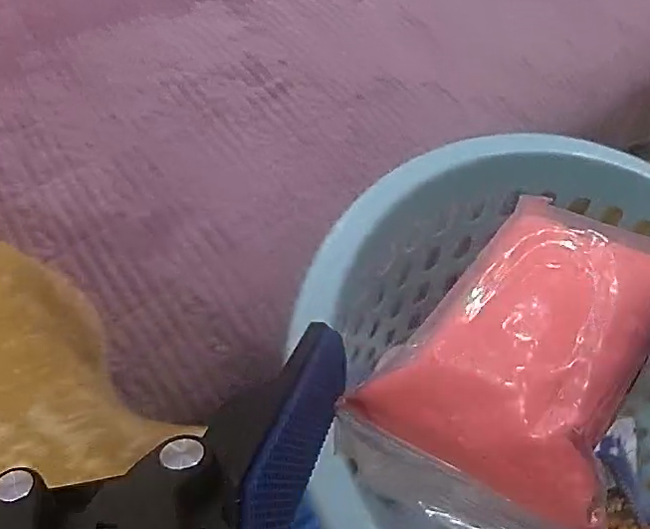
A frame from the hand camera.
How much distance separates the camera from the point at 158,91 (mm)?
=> about 513 millimetres
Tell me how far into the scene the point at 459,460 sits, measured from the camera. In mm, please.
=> about 100 millimetres
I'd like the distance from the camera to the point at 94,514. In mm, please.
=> about 79 millimetres
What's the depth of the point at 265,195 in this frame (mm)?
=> about 467 millimetres
